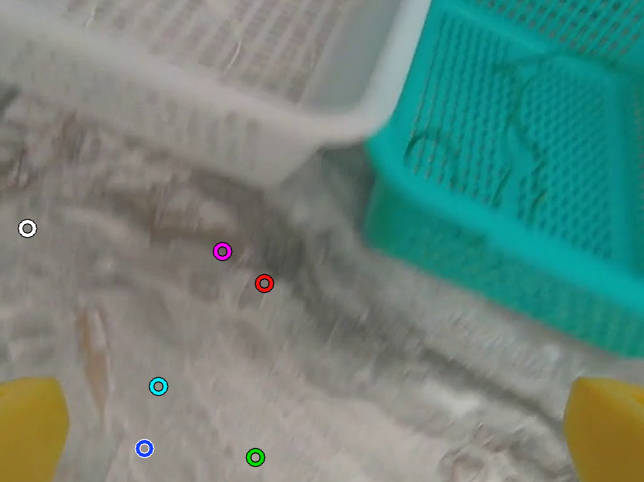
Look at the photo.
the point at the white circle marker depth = 9.9 in
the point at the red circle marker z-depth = 11.0 in
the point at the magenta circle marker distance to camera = 11.0 in
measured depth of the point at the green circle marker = 9.3 in
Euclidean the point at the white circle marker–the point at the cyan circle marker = 4.2 in
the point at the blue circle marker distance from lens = 8.8 in
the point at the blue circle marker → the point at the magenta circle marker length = 4.1 in
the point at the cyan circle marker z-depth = 9.4 in
